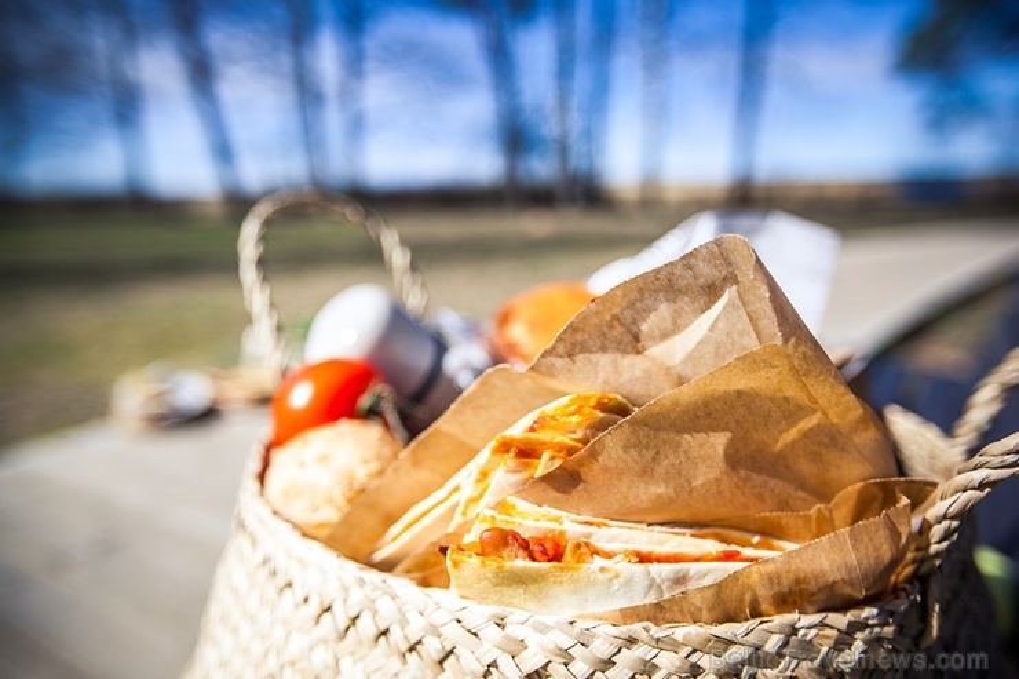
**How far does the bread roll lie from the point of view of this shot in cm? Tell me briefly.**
39.2 cm, roughly.

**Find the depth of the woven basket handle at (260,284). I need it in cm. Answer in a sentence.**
It's 52.3 cm away.

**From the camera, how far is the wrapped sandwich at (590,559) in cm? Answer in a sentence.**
Its depth is about 30.3 cm.

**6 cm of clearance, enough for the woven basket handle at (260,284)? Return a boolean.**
false

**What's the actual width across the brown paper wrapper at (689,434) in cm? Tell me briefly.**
About 16.6 cm, judging by the image.

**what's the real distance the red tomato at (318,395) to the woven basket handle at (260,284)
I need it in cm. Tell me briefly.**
Best guess: 11.2 cm.

